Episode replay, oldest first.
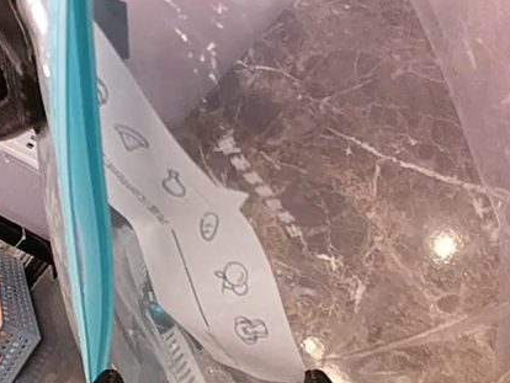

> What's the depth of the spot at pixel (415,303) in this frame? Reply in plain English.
Along the camera's viewing axis, the spot at pixel (415,303) is 31.2 centimetres out.
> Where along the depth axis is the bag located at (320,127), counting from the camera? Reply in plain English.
The camera is separated from the bag located at (320,127) by 47.0 centimetres.
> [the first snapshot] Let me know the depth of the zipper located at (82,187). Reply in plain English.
The depth at the zipper located at (82,187) is 8.1 centimetres.
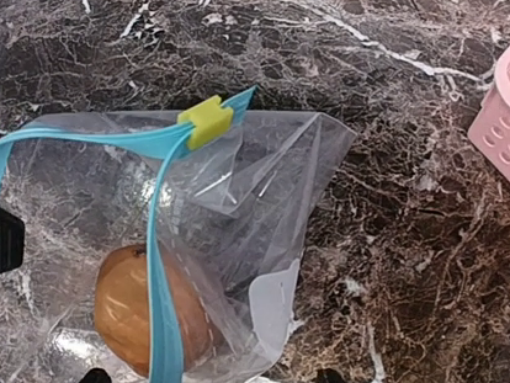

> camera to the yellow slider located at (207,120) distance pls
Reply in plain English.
The z-distance from the camera to the yellow slider located at (207,120) is 11.8 centimetres.
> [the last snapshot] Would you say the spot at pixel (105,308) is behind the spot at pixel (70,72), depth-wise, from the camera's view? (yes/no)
No
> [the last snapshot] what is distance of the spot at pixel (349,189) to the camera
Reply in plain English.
The range from the camera to the spot at pixel (349,189) is 26.3 centimetres.
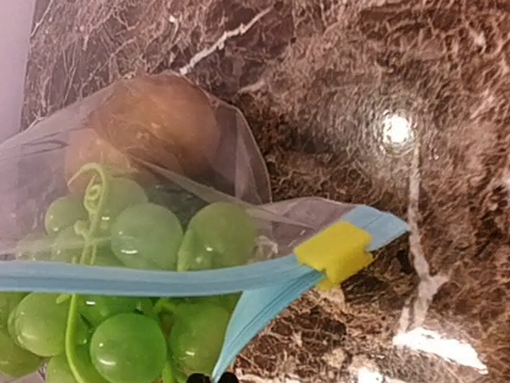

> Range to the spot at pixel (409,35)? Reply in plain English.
From the look of it, the spot at pixel (409,35) is 13.3 centimetres from the camera.
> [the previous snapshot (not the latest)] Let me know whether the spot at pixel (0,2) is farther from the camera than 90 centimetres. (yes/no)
No
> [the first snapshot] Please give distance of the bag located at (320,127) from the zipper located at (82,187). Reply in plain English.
In the real scene, the bag located at (320,127) and the zipper located at (82,187) are separated by 41.1 centimetres, point to point.
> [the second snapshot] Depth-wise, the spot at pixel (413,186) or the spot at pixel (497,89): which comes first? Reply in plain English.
From the camera's viewpoint, the closer of the spot at pixel (413,186) and the spot at pixel (497,89) is the spot at pixel (497,89).
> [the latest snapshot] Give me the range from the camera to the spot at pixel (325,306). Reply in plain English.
Seen from the camera, the spot at pixel (325,306) lies at a depth of 16.0 centimetres.
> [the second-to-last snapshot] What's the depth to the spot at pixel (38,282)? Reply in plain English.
Measured from the camera, the spot at pixel (38,282) is 27.7 centimetres away.
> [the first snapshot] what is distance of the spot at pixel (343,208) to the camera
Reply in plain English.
The camera's distance to the spot at pixel (343,208) comes out to 39.9 centimetres.
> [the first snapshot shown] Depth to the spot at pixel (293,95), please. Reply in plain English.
From where the picture was taken, the spot at pixel (293,95) is about 52.8 centimetres away.
